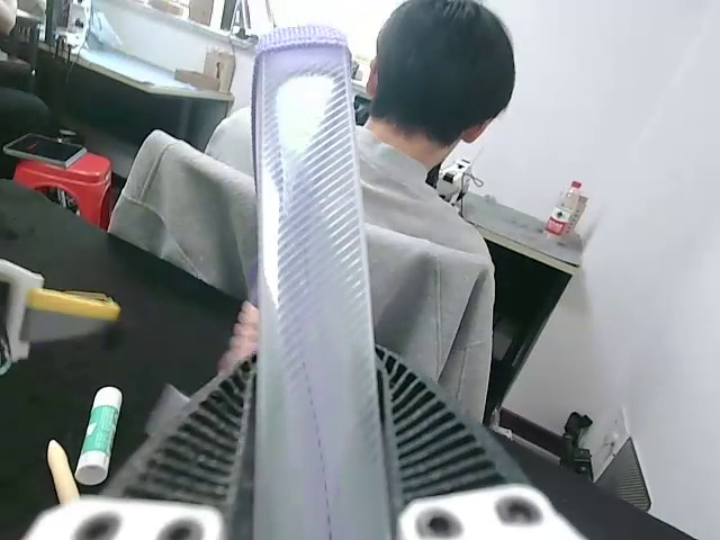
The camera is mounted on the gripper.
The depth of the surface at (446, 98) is 66 cm.
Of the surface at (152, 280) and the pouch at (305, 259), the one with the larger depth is the surface at (152, 280).
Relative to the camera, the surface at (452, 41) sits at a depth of 64 cm.
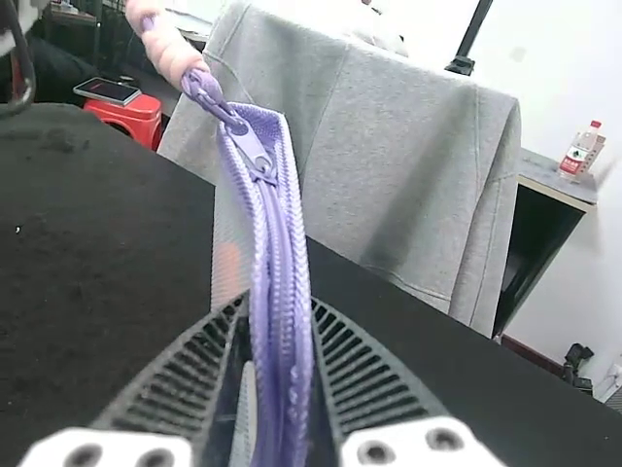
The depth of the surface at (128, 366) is 31 cm.
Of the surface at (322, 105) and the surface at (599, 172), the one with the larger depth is the surface at (599, 172).
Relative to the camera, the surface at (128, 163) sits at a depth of 57 cm.
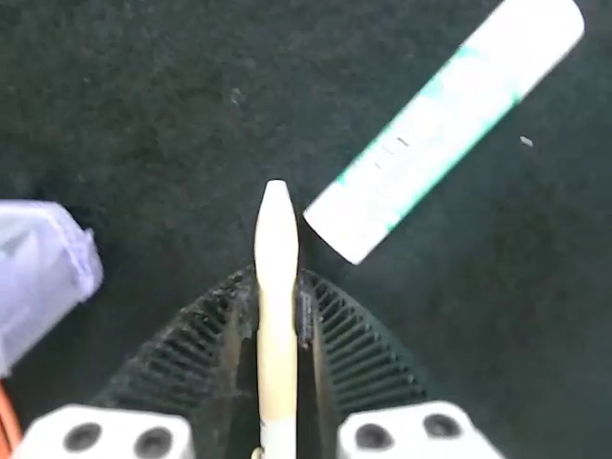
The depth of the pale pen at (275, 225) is 12 cm.
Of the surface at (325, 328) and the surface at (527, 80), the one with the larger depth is the surface at (527, 80).
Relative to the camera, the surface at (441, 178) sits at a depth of 15 cm.
